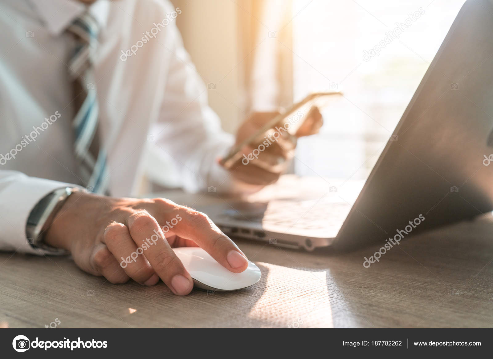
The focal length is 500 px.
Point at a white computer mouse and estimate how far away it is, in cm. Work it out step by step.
Location: (215, 271)
Endpoints: (173, 249), (255, 283)
Apparent size = √((255 - 173)² + (283 - 249)²) = 89 px
Physical size ≈ 6.7 cm
Depth = focal length × physical size / apparent size = 500 × 6.7 / 89 = 37.6 cm
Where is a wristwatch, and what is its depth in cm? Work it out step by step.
Location: (46, 218)
Endpoints: (34, 248), (59, 188)
Apparent size = √((59 - 34)² + (248 - 188)²) = 65 px
Physical size ≈ 6.1 cm
Depth = focal length × physical size / apparent size = 500 × 6.1 / 65 = 46.9 cm
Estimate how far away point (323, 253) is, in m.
0.456
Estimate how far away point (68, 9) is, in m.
0.703
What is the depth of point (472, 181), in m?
0.435
